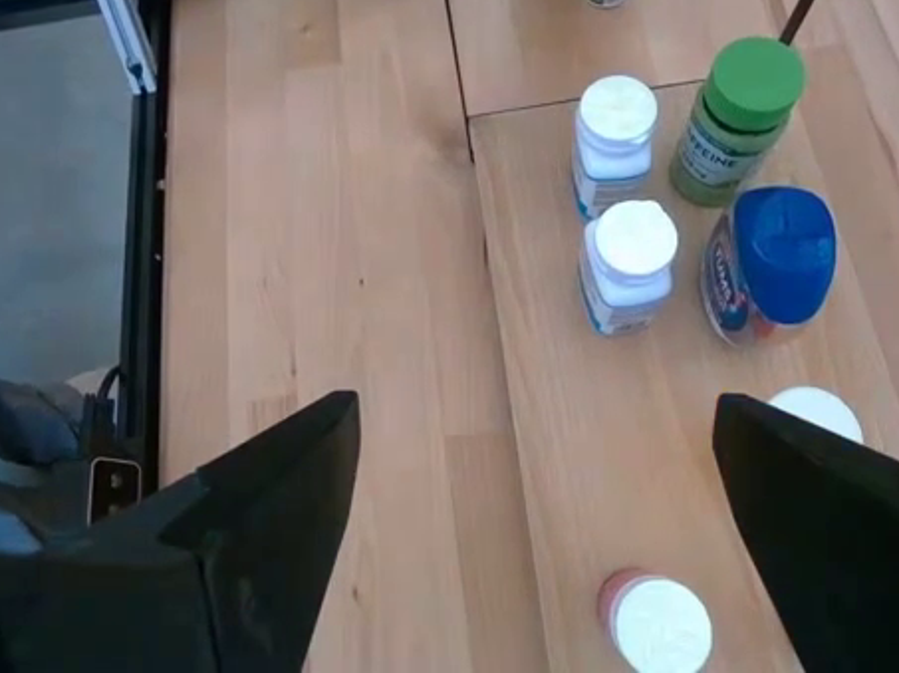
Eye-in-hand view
Question: Going by the picture from the wrist, should the gripper shift up or shift down to point at the pink bottle near x=655, y=624?
Answer: down

Question: lateral delta fingertips to the pink bottle near x=655, y=624
Answer: right: 0.063 meters

Question: how far do I still have to push forward to be even with the pink bottle near x=655, y=624
Answer: 0.103 meters

